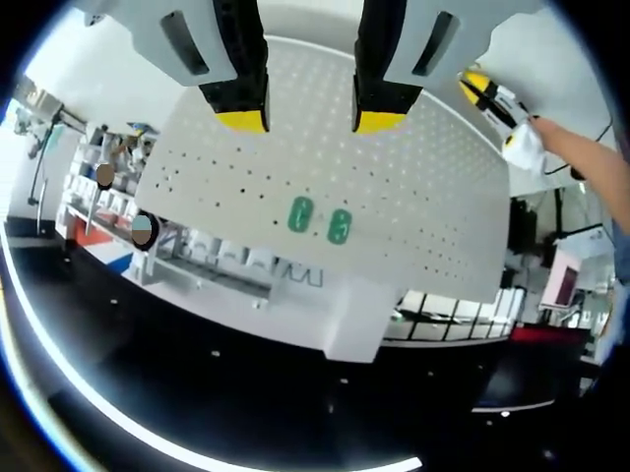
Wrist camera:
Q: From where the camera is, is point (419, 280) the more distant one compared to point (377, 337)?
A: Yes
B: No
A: B: No
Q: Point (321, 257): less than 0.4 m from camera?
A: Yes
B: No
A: A: Yes
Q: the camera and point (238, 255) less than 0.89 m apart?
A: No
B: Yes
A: A: No
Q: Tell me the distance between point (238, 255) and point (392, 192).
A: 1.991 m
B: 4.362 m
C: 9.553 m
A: A: 1.991 m
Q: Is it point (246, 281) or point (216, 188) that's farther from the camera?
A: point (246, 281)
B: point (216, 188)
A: A: point (246, 281)
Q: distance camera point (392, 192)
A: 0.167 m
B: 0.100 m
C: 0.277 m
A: C: 0.277 m
